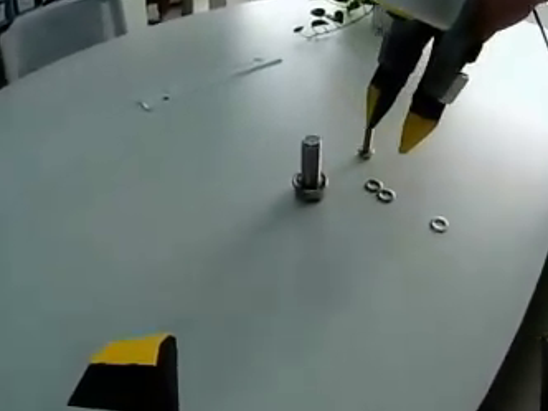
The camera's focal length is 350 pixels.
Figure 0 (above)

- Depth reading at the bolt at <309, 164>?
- 0.332 metres
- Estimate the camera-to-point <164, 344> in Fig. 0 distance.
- 0.105 metres
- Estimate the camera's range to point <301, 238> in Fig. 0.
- 0.322 metres
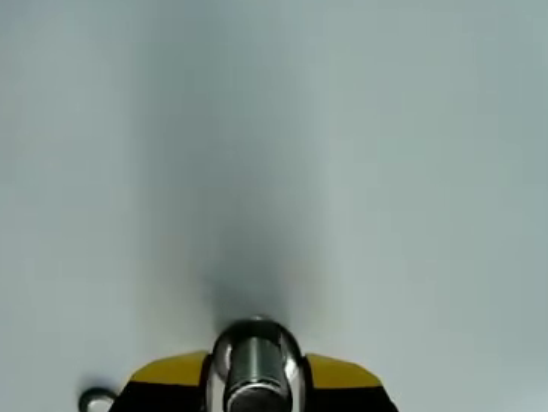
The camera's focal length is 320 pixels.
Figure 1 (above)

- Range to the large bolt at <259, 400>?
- 0.071 metres
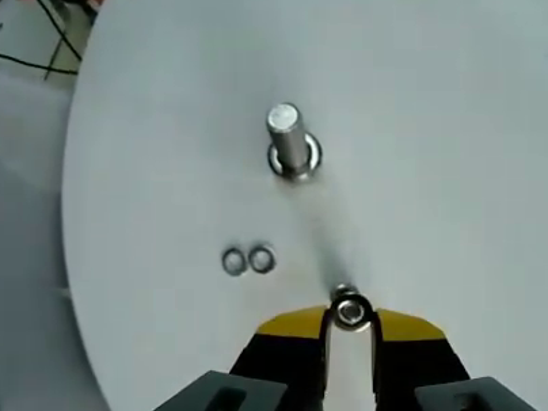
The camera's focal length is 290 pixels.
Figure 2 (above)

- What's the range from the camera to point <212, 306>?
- 0.192 metres
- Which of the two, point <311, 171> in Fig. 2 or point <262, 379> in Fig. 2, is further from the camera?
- Point <311, 171> in Fig. 2
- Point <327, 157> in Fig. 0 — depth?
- 0.414 metres
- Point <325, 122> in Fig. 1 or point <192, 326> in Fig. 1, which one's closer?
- Point <192, 326> in Fig. 1
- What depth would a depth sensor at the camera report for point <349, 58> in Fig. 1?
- 0.164 metres
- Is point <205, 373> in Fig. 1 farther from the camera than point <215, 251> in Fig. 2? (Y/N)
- N
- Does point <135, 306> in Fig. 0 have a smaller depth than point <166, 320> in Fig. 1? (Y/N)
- N
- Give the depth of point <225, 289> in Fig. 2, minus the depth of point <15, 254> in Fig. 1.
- 0.059 metres
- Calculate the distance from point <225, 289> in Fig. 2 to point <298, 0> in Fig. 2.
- 0.280 metres
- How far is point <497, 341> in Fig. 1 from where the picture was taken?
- 0.141 metres
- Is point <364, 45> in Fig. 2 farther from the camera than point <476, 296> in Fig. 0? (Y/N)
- N
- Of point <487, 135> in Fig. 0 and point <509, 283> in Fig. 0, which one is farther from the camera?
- Point <487, 135> in Fig. 0
